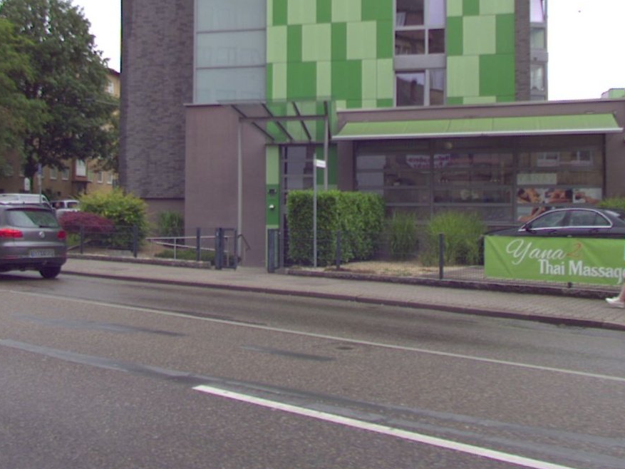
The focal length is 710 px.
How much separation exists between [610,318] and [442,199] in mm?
10475

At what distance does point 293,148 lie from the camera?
78.9 feet

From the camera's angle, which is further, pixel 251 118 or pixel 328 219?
pixel 251 118

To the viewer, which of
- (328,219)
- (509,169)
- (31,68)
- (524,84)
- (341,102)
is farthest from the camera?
(31,68)

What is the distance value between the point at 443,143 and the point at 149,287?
32.5ft

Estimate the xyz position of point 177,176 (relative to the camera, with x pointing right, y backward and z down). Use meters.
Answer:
(-5.11, -26.65, -2.14)

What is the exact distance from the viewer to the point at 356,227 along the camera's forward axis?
18.5 meters

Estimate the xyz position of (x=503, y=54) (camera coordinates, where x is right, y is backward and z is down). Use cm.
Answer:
(605, -2270, -557)

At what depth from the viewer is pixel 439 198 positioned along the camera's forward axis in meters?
23.3

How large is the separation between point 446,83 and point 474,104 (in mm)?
1134

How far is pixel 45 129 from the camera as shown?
5934cm

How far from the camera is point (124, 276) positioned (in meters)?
17.1

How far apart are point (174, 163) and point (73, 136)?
38252 millimetres

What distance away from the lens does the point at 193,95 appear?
80.7 ft

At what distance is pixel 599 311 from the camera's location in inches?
454

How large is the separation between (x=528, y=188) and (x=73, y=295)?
13.0 meters

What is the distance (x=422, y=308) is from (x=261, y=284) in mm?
4365

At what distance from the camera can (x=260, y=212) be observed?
79.1 feet

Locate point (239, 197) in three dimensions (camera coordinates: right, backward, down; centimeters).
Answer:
(-251, -2425, -125)

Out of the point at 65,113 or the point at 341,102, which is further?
the point at 65,113

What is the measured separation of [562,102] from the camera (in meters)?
19.7

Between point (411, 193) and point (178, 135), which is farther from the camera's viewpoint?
point (178, 135)

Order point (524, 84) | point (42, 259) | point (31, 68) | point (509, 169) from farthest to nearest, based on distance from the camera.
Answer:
1. point (31, 68)
2. point (524, 84)
3. point (509, 169)
4. point (42, 259)
